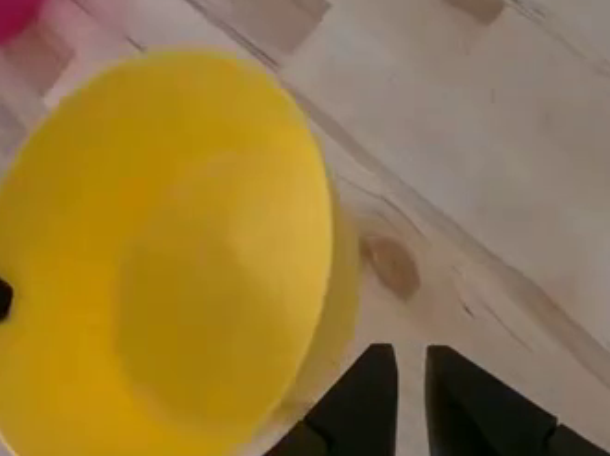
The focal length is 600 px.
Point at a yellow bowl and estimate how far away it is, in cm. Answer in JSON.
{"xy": [167, 242], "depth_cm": 19.7}
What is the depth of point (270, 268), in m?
0.179
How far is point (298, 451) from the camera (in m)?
0.067
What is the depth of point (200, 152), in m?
0.189
